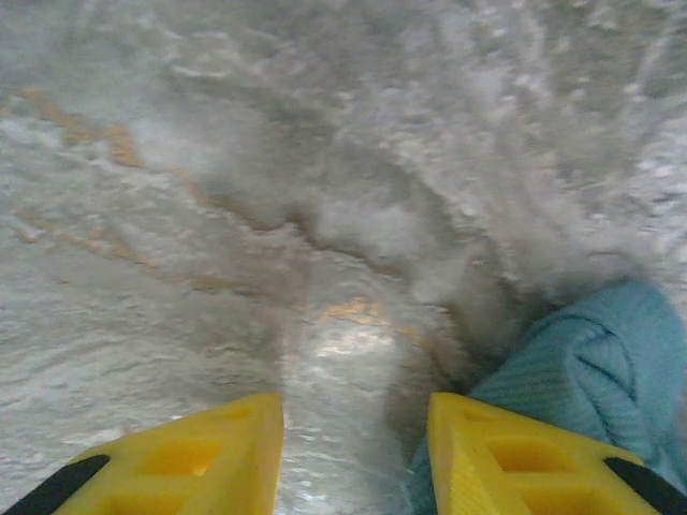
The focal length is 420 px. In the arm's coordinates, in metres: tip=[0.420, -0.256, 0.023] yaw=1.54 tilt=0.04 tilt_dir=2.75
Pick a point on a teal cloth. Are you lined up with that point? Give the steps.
Teal cloth: pixel (601, 353)
Going straight down, the gripper lands at: (354, 404)
Error right in the picture ~ 0.048 m
Error up in the picture ~ 0.020 m
Picture right, in the arm's axes = (cos(yaw), sin(yaw)) = (cos(1.54), sin(1.54)) = (0.031, 1.000)
Picture up, in the arm's axes = (-sin(yaw), cos(yaw)) = (-1.000, 0.031)
Move = error right * picture right + error up * picture up = 0.048 * (0.031, 1.000) + 0.020 * (-1.000, 0.031) = (-0.019, 0.049) m
New position = tip + move = (0.420, -0.256) + (-0.019, 0.049) = (0.401, -0.207) m
Distance to move = sqrt((-0.019)**2 + 0.049**2) = 0.053 m
Lined up (within 0.02 m)? 0.053 >= 0.02, so no
